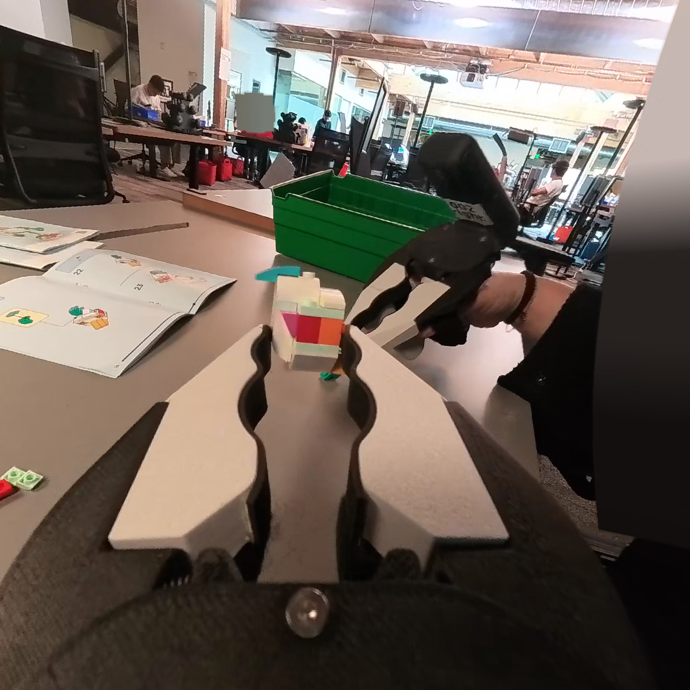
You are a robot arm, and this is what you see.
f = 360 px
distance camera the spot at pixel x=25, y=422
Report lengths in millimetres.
197
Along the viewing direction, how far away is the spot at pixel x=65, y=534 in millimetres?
57
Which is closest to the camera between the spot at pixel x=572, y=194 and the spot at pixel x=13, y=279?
spot at pixel x=13, y=279
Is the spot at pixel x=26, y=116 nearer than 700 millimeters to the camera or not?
no
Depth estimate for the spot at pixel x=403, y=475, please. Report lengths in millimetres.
75
